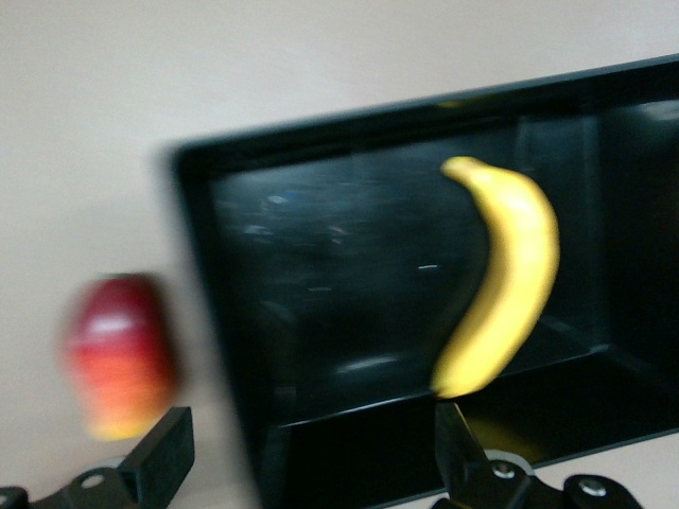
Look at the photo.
- When you look at this photo, can you tell me which of the two, the round red apple located at column 120, row 355 or the curved yellow banana located at column 504, row 276, is positioned farther away from the camera that took it?
- The curved yellow banana.
- distance the curved yellow banana located at column 504, row 276 and the round red apple located at column 120, row 355
- 10.8 inches.
- Quick check: how far is the glossy black box located at column 245, row 319 from the point at column 256, row 358?
- 1.3 inches.
- How far back from the lens is the glossy black box located at column 245, row 319?
- 12.7 inches.
- How far away from the viewer does the point at column 284, row 127 sit?
- 8.9 inches.
- please estimate depth for the point at column 272, row 77
- 11.6 inches.
- What's the 3D distance the point at column 325, row 492 to the point at column 149, row 279?
- 7.8 inches.
